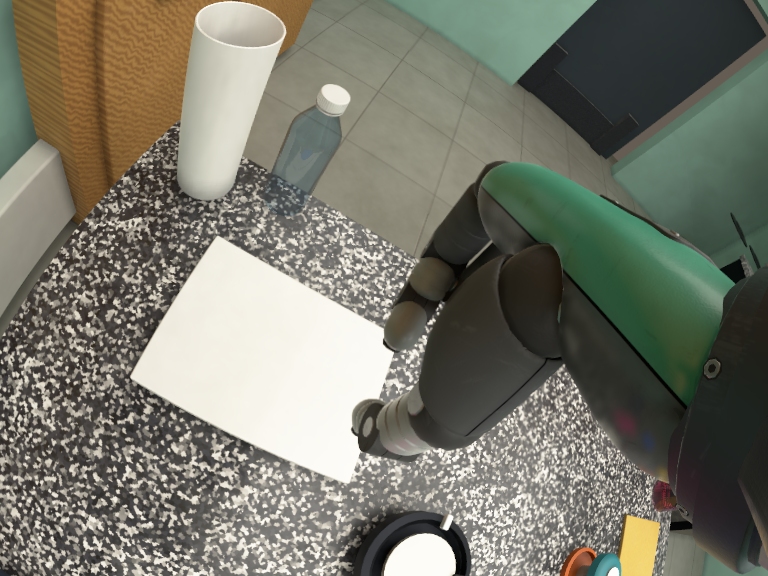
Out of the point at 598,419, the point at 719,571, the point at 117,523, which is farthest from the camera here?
the point at 719,571

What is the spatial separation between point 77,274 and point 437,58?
2813 millimetres

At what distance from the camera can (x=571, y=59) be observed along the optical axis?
8.864 feet

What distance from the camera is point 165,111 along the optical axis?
3.286 feet

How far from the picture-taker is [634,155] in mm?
3017

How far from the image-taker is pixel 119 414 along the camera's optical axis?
30.3 cm

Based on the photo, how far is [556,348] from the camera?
0.092 meters

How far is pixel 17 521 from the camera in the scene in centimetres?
20.6

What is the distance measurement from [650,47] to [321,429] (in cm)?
364.3

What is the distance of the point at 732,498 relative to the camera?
0.122ft

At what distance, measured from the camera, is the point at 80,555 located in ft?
0.744

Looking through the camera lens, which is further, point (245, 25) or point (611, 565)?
point (611, 565)

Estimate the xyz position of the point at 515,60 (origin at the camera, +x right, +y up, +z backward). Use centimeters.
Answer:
(105.8, 183.1, -270.7)

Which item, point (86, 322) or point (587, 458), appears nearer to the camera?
point (86, 322)

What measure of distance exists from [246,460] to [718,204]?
14.539ft

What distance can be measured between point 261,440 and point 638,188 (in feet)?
13.128

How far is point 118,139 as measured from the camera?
2.742 ft

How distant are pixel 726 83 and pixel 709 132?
48.5 cm

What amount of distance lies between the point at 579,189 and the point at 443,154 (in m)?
2.051

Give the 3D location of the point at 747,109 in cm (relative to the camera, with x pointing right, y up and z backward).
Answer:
(306.4, 150.5, -208.7)

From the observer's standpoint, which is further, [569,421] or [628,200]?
[628,200]

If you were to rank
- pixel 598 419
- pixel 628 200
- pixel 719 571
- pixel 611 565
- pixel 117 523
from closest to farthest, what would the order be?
pixel 598 419 → pixel 117 523 → pixel 611 565 → pixel 719 571 → pixel 628 200

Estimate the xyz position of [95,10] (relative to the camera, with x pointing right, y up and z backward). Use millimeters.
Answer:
(-561, 539, -488)
